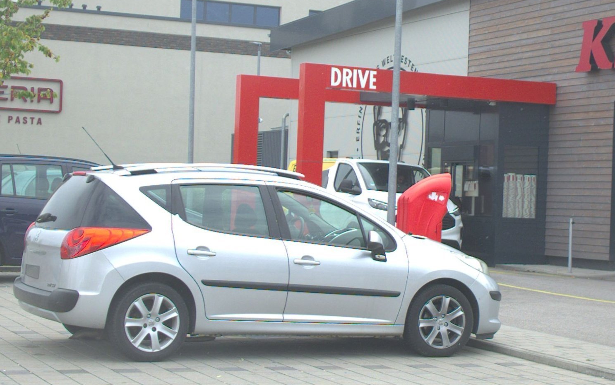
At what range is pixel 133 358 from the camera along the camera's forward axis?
10.8 m

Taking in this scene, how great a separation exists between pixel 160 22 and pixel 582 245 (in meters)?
26.9

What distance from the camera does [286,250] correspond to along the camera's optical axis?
439 inches

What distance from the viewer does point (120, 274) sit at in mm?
10610

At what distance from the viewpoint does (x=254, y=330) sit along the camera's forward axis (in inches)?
436

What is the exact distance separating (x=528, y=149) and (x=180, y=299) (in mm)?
18151

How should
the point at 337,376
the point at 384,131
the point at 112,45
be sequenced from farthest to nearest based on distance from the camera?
the point at 112,45 > the point at 384,131 > the point at 337,376

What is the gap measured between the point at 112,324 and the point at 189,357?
947 millimetres

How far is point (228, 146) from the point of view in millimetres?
49888

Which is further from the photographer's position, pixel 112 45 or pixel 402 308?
pixel 112 45

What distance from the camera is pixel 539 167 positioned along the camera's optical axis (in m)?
27.6

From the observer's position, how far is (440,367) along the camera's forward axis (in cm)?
1133

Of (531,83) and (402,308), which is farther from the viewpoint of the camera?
(531,83)

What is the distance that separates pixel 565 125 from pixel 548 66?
1.29 metres

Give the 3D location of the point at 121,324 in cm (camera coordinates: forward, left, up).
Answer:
(1066, 140, -98)

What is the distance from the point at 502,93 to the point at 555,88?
116 cm

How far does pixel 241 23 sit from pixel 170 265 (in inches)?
1569

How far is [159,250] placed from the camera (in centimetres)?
1074

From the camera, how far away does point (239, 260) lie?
35.9 feet

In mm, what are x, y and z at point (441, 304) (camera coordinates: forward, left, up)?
(11746, -1109, -922)

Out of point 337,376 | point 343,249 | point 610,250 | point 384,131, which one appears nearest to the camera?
point 337,376

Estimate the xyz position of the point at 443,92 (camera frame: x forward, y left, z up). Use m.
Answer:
(25.62, -2.46, 1.80)

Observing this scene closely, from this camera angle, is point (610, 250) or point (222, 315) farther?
point (610, 250)
